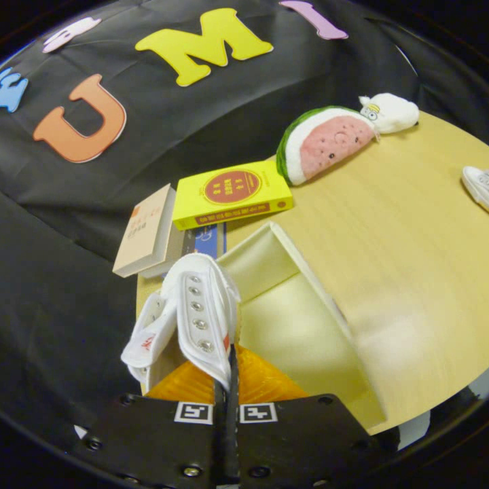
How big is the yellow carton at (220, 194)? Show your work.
Real size ≈ 26.8 cm
Edge pixels: (174, 204), (286, 182)
Size in pixels = √((286 - 174)² + (204 - 182)²) = 114 px
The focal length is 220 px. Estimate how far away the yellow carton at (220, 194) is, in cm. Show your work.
Distance from the camera = focal length · real size / size in pixels = 220 · 26.8 / 114 = 51.7 cm
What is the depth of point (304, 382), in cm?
25.4
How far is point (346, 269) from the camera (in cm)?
33.6
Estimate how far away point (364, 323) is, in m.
0.27
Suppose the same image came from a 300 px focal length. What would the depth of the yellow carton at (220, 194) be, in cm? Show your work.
Distance from the camera = focal length · real size / size in pixels = 300 · 26.8 / 114 = 70.5 cm
